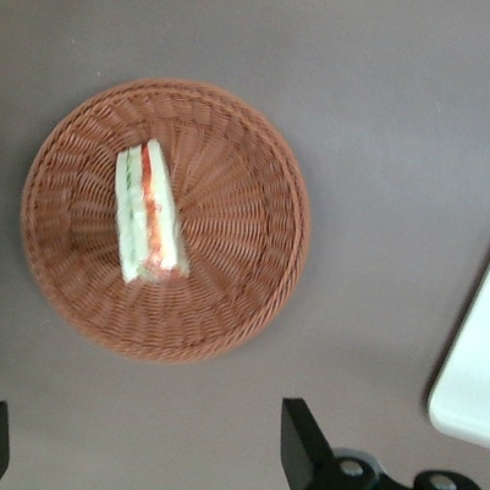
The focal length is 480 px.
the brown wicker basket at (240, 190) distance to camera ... 51.9 centimetres
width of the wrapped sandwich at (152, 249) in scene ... 5.4 centimetres
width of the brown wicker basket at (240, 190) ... 29.1 centimetres
